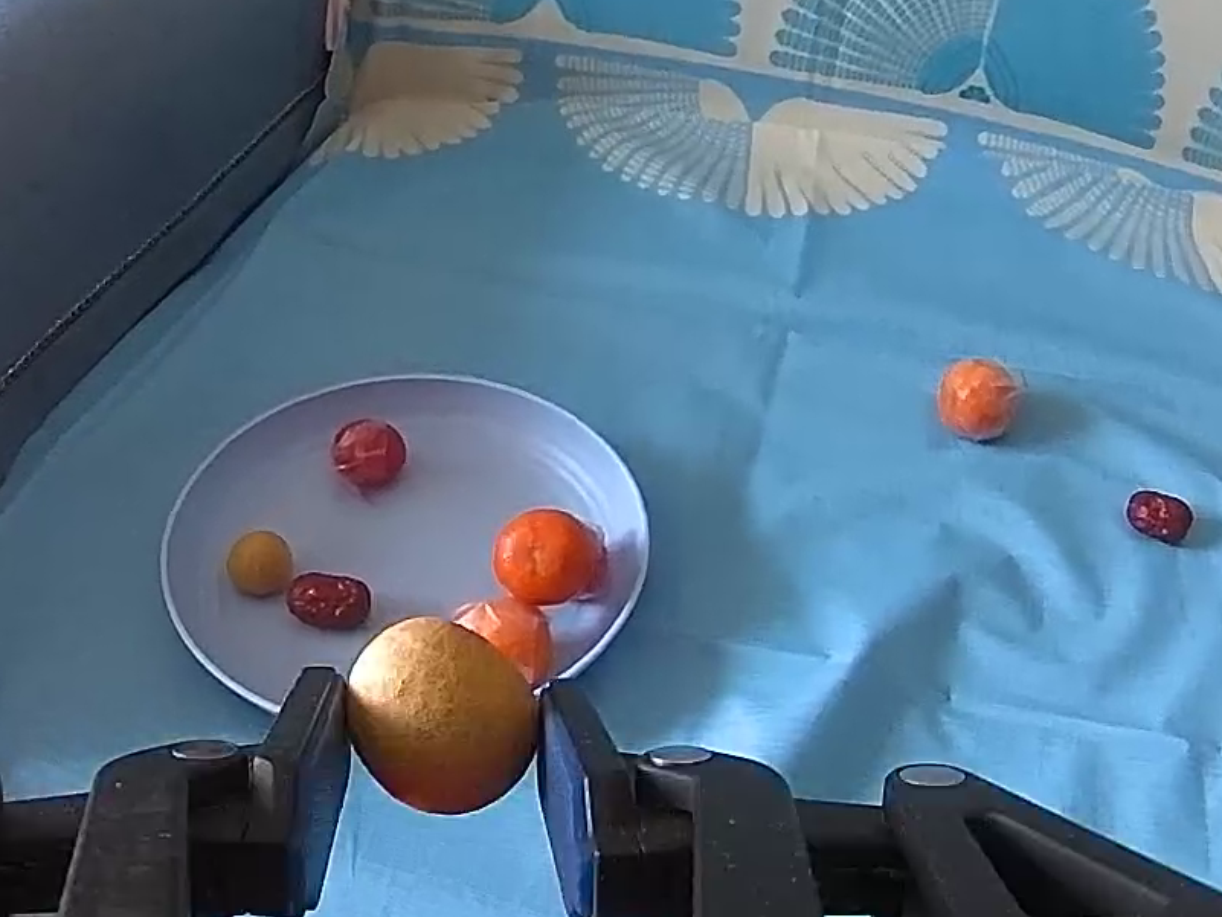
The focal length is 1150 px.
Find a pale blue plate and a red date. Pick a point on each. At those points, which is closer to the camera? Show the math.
Pale blue plate: at (493, 449), depth ≈ 50.6 cm
Red date: at (322, 600), depth ≈ 43.3 cm
Depths: 43.3 < 50.6
Closer: red date
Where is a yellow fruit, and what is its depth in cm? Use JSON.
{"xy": [441, 717], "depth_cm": 12.3}
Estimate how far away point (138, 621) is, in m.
0.444
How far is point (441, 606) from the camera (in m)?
0.443
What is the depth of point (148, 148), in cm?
60.6
